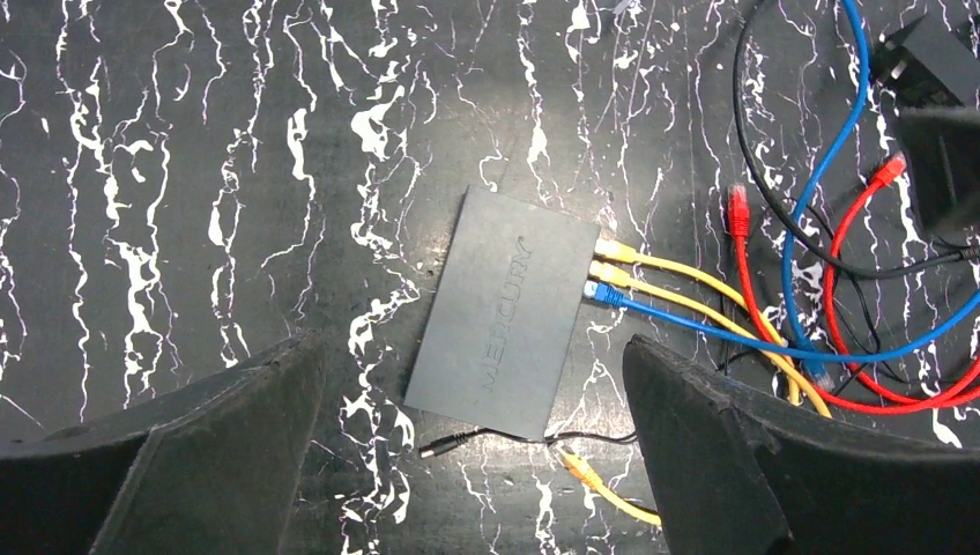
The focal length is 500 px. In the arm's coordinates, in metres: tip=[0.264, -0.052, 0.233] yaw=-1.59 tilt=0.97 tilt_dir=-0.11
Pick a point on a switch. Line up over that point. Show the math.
Switch: pixel (497, 312)
Going straight down, the gripper lands at: (439, 332)
Gap right in the image ≈ 0.040 m
Gap up in the image ≈ 0.014 m
Image right, in the arm's axes = (cos(yaw), sin(yaw)) = (cos(-1.59), sin(-1.59)) = (-0.019, -1.000)
Image up, in the arm's axes = (-sin(yaw), cos(yaw)) = (1.000, -0.019)
Move = gap right · image right + gap up · image up = 0.040 · (-0.019, -1.000) + 0.014 · (1.000, -0.019) = (0.013, -0.040) m
Target = tip + move = (0.264, -0.052) + (0.013, -0.040) = (0.277, -0.092) m
Length of the move = √(0.013² + (-0.040)²) = 0.042 m
Lined up to begin with (within 0.02 m)? 0.042 ≥ 0.02, so no
